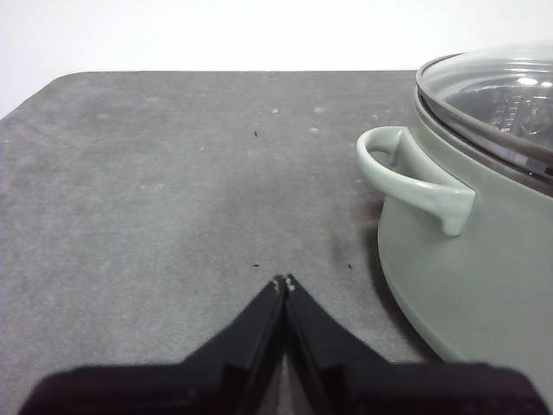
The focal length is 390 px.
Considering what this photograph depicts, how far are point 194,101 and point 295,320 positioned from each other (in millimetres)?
545

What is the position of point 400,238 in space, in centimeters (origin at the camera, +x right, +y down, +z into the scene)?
(7.5, 1.9, 23.7)

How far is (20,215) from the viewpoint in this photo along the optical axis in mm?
359

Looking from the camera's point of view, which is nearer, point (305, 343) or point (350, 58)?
point (305, 343)

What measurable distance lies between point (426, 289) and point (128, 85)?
60.1 cm

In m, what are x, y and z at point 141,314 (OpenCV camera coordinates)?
(-0.091, 0.072, 0.269)

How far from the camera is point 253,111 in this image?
565mm

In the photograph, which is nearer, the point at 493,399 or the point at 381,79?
the point at 493,399

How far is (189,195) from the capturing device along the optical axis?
0.387 metres

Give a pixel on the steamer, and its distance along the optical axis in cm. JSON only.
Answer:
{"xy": [468, 287], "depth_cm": 18.4}

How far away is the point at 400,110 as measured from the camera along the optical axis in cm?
56.9

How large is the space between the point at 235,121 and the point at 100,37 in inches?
13.34

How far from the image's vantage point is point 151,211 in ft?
1.197

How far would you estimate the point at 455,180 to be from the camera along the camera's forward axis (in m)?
0.177

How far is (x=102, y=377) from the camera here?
55 mm

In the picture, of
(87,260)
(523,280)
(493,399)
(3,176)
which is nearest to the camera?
(493,399)

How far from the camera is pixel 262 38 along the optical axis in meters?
0.704

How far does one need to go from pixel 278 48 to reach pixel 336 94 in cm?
17.0

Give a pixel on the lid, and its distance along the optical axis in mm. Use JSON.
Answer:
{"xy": [504, 94], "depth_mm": 288}
